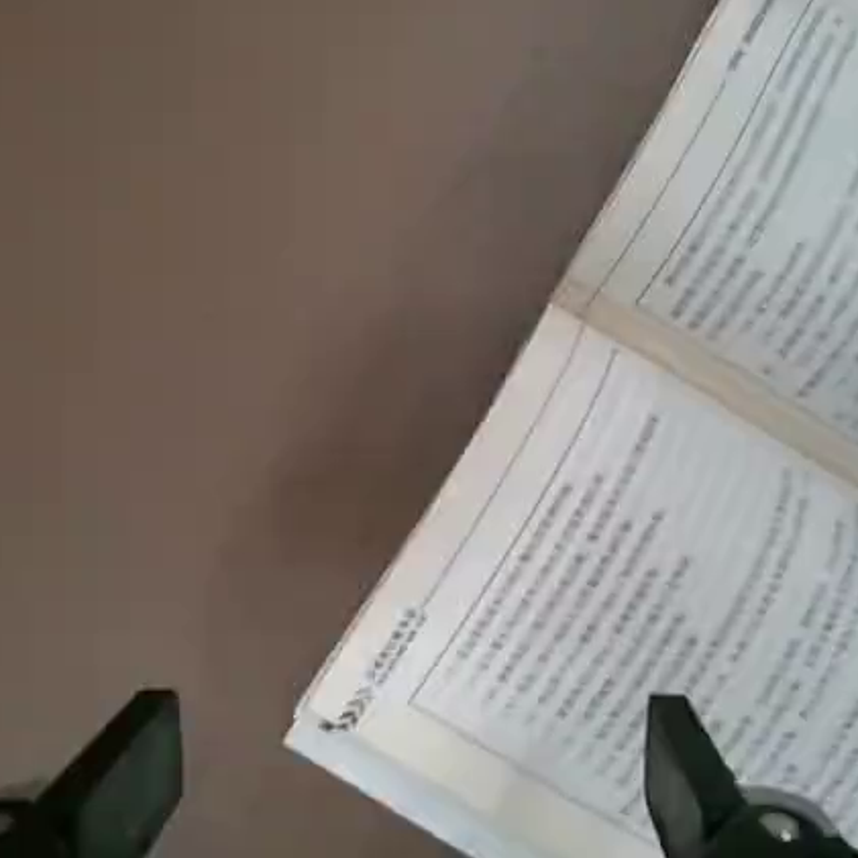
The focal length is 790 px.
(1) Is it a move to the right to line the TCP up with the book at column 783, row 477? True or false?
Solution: true
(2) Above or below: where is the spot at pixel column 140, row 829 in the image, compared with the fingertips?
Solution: below
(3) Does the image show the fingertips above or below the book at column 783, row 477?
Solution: below
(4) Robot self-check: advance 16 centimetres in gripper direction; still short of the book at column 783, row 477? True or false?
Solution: false
